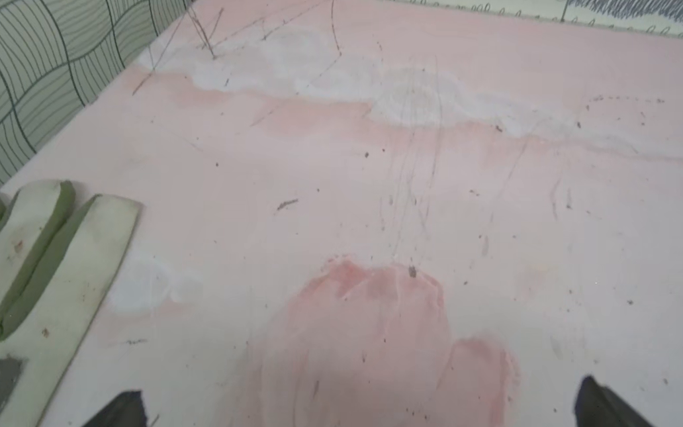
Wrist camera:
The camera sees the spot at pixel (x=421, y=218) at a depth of twenty-six centimetres.
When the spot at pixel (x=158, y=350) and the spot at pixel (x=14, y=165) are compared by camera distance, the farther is the spot at pixel (x=14, y=165).
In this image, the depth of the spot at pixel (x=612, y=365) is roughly twenty centimetres.
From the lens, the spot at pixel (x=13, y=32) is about thirty-two centimetres away.
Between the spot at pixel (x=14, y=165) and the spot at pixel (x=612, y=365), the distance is forty-one centimetres.
